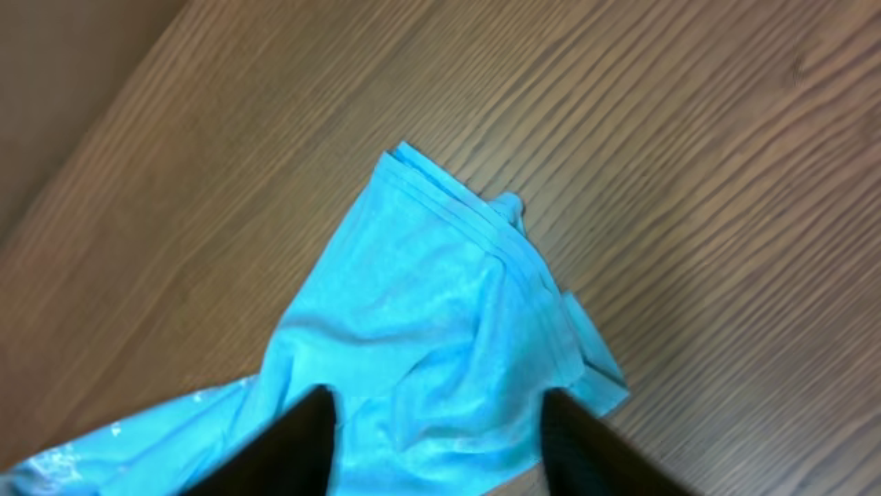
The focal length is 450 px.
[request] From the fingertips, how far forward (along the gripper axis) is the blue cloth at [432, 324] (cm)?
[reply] 18.7cm more.
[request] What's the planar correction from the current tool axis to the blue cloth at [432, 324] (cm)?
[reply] The gripper should go 0.4cm left and 10.6cm down.
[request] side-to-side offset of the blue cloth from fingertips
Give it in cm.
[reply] Best guess: 0.4cm left.
